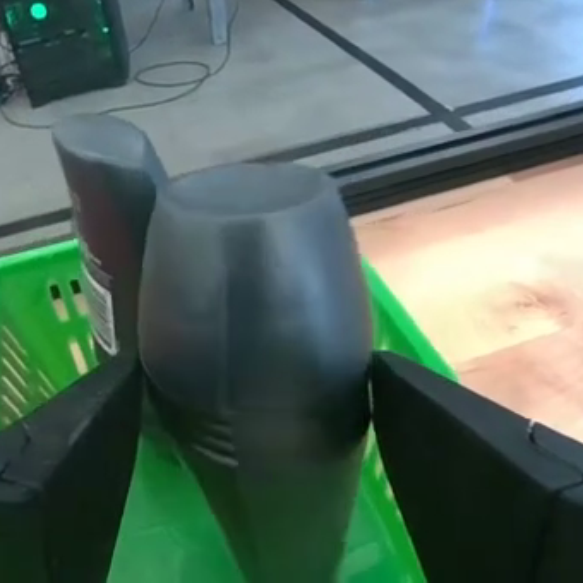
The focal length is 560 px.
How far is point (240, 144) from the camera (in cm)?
208.1
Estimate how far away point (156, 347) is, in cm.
9.5
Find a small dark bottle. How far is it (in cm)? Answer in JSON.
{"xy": [254, 309], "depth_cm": 8.5}
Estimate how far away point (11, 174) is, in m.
2.161
